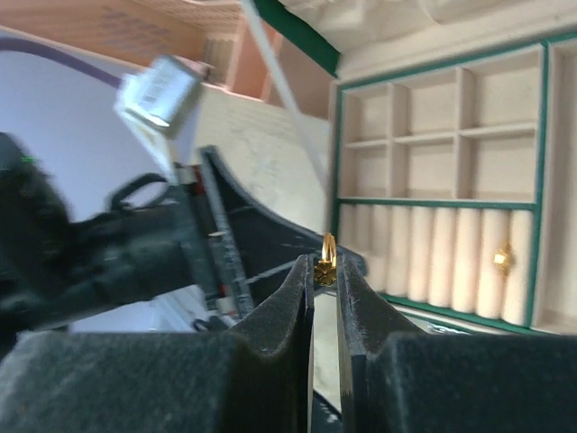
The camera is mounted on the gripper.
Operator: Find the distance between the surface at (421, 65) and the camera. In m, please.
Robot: 0.249m.
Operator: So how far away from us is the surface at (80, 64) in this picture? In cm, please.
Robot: I'd estimate 54.1cm.
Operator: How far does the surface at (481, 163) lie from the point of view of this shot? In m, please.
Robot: Maybe 0.228m.
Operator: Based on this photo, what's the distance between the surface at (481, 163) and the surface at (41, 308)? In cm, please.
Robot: It comes to 26.9cm.
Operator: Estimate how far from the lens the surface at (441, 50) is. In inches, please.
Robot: About 9.3in from the camera.
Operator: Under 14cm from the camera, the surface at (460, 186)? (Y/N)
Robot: N
